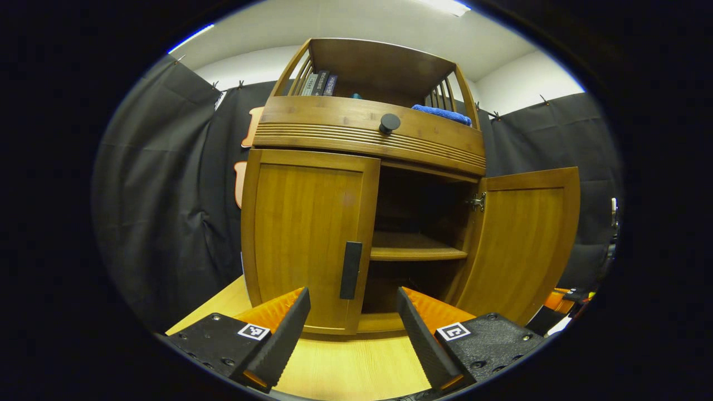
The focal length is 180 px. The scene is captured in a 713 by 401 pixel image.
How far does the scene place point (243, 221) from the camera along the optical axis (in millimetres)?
315

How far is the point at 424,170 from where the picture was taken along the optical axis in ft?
1.196

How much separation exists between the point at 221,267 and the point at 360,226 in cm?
107.4

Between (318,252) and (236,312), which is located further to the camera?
(236,312)

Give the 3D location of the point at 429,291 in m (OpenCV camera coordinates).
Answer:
(0.274, 0.370, 0.549)

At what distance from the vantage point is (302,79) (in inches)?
18.75

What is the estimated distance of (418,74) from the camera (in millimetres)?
543

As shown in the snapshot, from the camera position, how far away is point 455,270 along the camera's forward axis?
42.9 centimetres

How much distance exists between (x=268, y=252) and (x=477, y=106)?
4.718 ft

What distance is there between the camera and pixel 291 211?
0.332m

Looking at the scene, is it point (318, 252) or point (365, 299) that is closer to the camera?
point (318, 252)

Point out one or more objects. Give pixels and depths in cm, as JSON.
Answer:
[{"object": "round knob", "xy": [390, 123], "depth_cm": 30.4}, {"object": "shoe cabinet", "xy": [367, 139], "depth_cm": 33.9}, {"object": "shelf", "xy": [414, 250], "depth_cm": 42.0}, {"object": "blue cloth", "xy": [443, 114], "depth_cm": 37.6}]

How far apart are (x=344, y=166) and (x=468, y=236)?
1.215ft

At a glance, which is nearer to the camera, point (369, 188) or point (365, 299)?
point (369, 188)

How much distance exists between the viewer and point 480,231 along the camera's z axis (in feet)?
1.124

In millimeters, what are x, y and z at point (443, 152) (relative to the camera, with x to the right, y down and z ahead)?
(197, -129, 352)

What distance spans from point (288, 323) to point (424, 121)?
45.0 cm

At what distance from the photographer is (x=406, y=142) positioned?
1.135 ft
